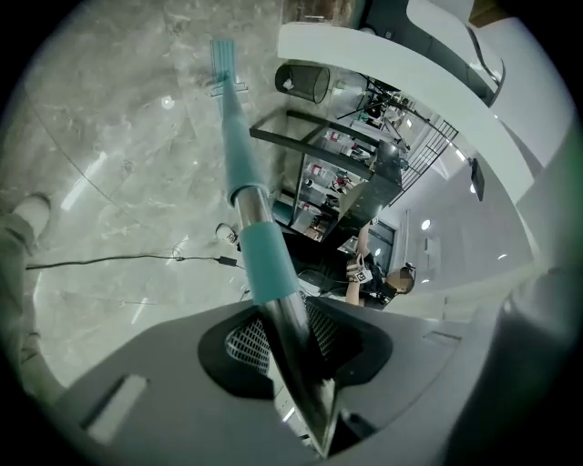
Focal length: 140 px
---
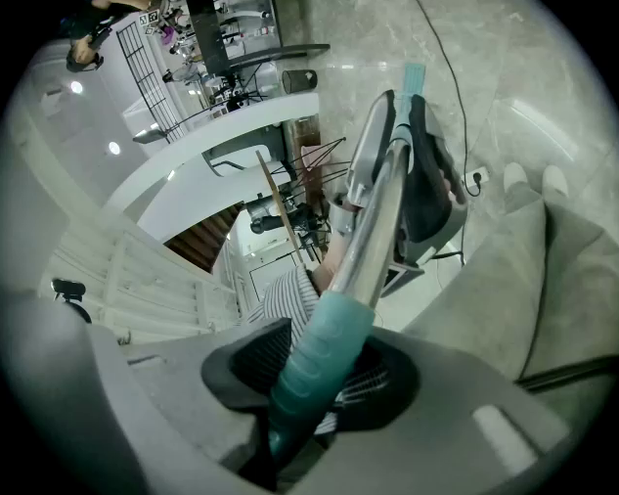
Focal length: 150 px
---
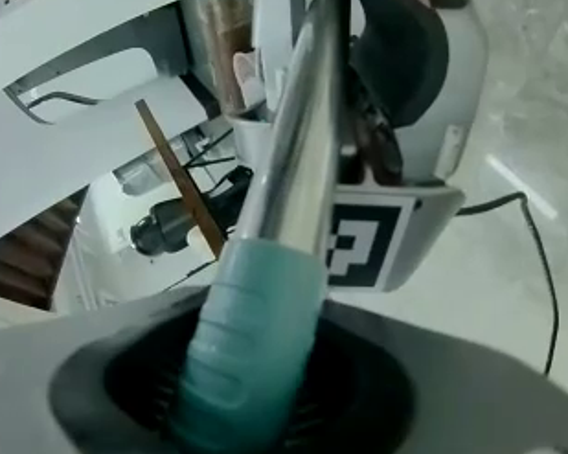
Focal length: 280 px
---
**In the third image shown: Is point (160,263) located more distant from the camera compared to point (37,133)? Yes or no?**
yes

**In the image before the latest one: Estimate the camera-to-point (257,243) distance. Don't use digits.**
four hundred twenty-nine centimetres

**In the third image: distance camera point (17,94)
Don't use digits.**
ninety centimetres

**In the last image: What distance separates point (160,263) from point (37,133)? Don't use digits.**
two hundred eighty-seven centimetres

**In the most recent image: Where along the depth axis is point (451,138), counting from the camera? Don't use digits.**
nine centimetres

